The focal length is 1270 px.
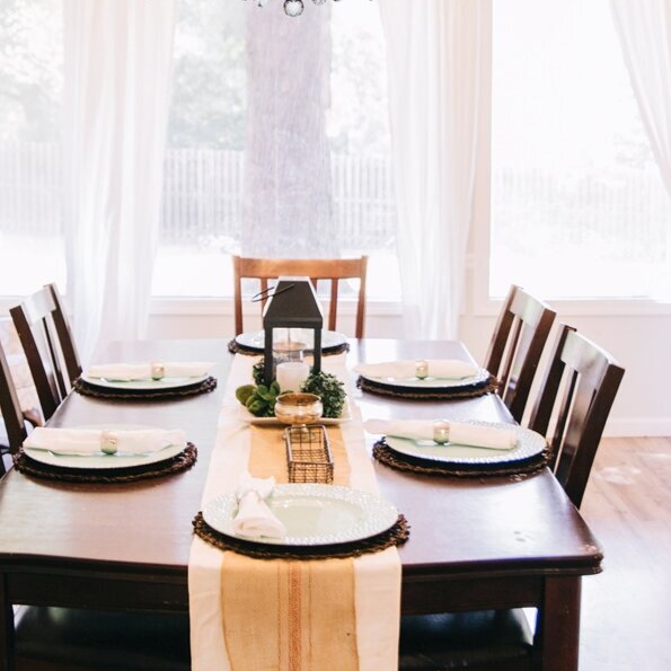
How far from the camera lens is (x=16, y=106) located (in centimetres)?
558

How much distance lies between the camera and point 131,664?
225 cm

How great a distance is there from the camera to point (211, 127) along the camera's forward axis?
18.5ft

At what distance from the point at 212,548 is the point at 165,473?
0.45 metres

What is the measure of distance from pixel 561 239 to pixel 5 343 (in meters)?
2.52

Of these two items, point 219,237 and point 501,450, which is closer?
point 501,450

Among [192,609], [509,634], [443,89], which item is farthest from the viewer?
[443,89]

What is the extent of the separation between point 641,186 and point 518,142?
599 mm

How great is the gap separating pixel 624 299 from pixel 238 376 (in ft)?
9.35

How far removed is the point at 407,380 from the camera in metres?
3.32

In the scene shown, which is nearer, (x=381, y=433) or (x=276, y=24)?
(x=381, y=433)

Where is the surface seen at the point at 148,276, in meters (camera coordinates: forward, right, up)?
(5.50, -0.82, 0.26)

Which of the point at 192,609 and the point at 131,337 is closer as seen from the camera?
the point at 192,609

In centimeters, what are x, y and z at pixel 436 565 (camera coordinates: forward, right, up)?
(199, 16, -36)

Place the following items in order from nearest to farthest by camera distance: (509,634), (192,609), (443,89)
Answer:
(192,609) < (509,634) < (443,89)

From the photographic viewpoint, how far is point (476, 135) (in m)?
5.60

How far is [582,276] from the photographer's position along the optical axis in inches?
230

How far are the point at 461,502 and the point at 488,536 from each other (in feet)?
0.62

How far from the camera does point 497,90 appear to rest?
570 cm

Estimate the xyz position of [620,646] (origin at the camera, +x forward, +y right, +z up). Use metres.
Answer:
(3.47, 0.77, -0.84)

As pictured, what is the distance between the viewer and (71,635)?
91.0 inches

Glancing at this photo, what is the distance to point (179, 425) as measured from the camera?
2888mm

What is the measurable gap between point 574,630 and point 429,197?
3.63 meters
